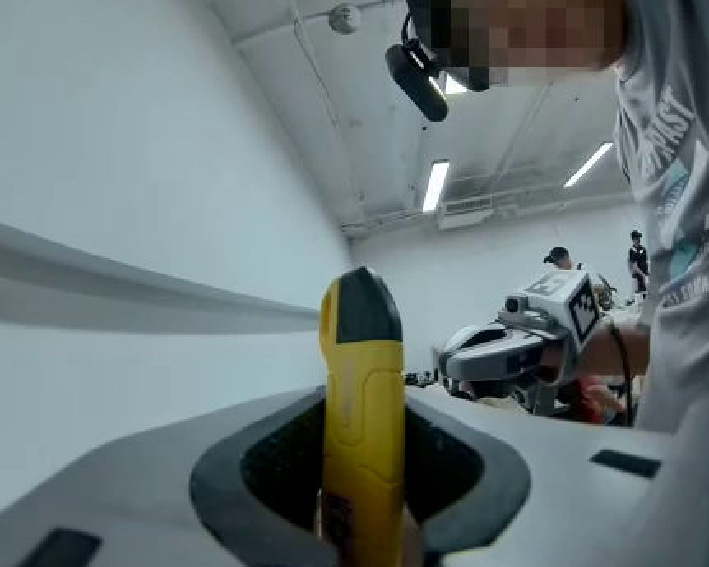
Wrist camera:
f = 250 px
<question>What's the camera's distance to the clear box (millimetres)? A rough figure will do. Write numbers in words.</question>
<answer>no clear box visible</answer>
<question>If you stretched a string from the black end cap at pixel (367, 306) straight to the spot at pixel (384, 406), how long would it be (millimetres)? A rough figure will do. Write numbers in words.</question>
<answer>thirty-seven millimetres</answer>
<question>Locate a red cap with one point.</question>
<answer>no red cap visible</answer>
